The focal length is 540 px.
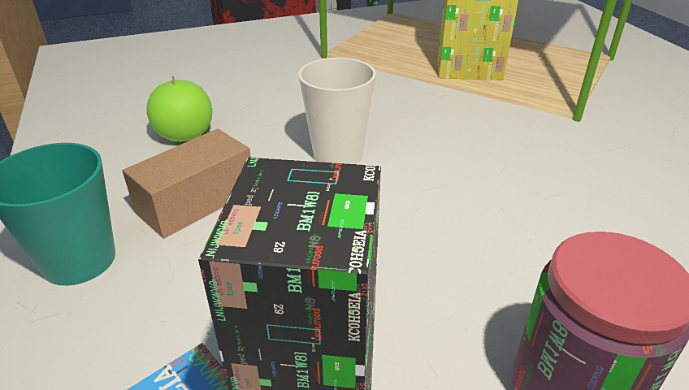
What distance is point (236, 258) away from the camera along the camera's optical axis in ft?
0.706

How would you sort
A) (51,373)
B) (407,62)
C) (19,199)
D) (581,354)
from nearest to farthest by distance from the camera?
(581,354) → (51,373) → (19,199) → (407,62)

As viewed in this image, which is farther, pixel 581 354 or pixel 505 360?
pixel 505 360

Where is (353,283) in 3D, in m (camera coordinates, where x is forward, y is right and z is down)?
(0.213, 0.003, 0.035)

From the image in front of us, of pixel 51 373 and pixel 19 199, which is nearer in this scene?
pixel 51 373

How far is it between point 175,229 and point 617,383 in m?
0.396

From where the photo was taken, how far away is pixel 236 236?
226 mm

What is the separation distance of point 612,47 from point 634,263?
0.636 m

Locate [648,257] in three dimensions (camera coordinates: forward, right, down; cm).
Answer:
(32.7, 18.4, 3.8)

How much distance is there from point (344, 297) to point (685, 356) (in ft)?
1.103

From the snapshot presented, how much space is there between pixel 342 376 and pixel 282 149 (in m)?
0.429

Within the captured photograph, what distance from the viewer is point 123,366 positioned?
1.341 feet

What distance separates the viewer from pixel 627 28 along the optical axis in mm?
965

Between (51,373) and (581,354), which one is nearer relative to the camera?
(581,354)

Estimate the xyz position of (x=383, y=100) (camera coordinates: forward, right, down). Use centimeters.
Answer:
(75.1, 5.4, -13.2)

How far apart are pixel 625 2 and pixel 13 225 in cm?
83.5

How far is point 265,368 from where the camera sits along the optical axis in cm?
25.5

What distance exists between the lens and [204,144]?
55.8cm

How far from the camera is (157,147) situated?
0.656 m

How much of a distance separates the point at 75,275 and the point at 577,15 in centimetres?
96.5

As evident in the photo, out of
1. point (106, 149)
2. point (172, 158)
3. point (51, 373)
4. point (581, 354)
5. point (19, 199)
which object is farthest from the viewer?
point (106, 149)

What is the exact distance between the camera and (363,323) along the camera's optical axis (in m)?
0.227

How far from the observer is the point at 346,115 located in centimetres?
56.9
